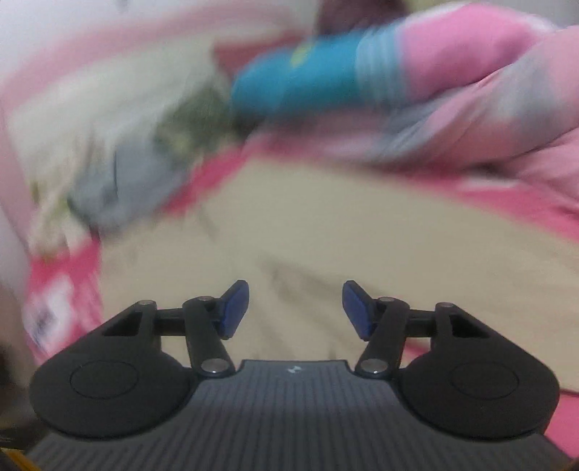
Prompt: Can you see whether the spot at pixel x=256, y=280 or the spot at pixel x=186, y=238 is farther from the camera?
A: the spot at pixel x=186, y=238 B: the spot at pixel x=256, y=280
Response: A

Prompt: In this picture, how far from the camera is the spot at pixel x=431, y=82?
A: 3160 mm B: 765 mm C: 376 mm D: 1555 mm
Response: C

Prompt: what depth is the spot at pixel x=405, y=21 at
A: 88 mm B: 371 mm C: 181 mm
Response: B

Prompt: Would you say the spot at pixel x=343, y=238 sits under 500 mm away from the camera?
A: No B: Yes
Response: B

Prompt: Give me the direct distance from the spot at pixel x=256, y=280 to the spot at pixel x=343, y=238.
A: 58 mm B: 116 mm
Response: B

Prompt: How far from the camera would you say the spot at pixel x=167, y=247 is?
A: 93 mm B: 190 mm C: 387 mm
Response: C

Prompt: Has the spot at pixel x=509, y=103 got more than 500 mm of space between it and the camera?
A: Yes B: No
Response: B

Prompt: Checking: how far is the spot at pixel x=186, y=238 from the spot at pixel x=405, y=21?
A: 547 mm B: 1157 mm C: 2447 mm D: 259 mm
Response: A

